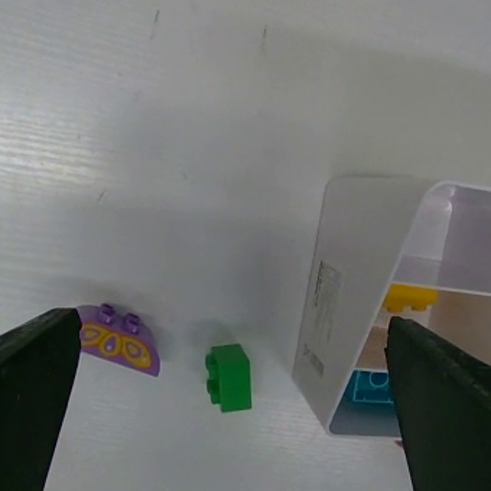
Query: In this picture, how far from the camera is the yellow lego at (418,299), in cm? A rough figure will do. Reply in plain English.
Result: The camera is separated from the yellow lego at (418,299) by 38 cm.
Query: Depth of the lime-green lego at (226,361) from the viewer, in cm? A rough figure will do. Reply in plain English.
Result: In camera coordinates, the lime-green lego at (226,361) has a depth of 34 cm.
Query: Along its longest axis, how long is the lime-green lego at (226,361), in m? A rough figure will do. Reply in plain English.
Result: The true length of the lime-green lego at (226,361), not its pixel size, is 0.04 m.
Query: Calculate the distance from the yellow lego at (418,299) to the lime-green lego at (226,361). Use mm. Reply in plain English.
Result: Measured point to point, the yellow lego at (418,299) and the lime-green lego at (226,361) are 135 mm apart.
